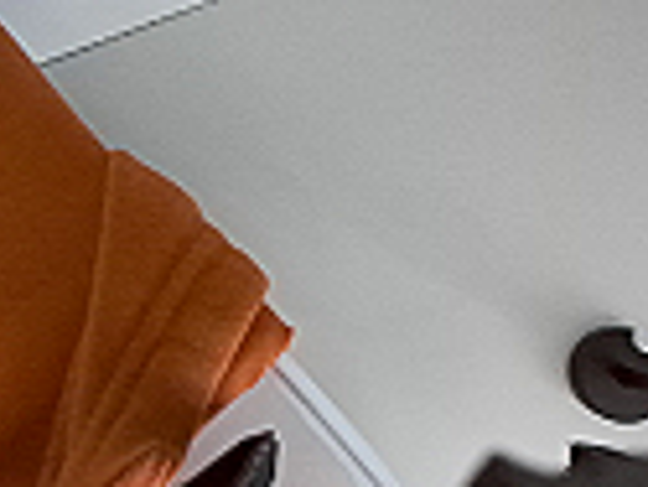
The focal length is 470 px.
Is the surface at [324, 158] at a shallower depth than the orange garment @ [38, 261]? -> No
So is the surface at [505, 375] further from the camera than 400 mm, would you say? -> No
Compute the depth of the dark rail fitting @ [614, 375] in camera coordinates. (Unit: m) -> Approximately 0.234 m
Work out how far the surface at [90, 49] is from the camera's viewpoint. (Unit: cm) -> Approximately 27.3 cm
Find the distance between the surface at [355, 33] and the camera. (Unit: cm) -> Approximately 26.5 cm
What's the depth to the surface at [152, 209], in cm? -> Approximately 15.2 cm
